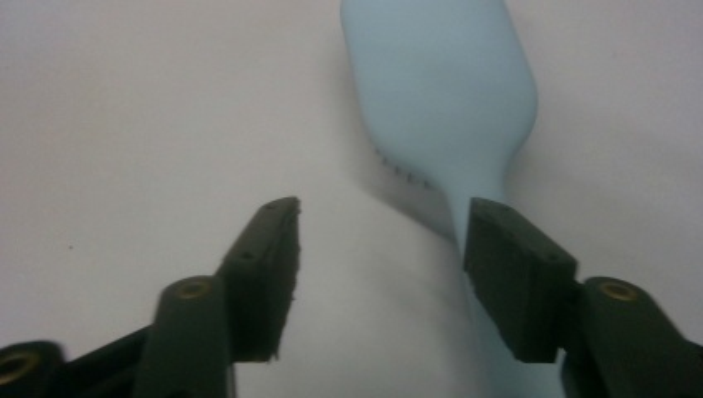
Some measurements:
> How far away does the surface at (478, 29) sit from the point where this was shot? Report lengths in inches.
5.9
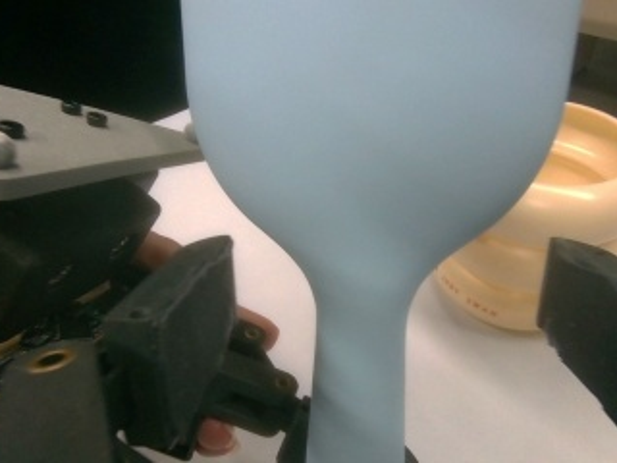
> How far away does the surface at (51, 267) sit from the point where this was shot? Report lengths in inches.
3.9
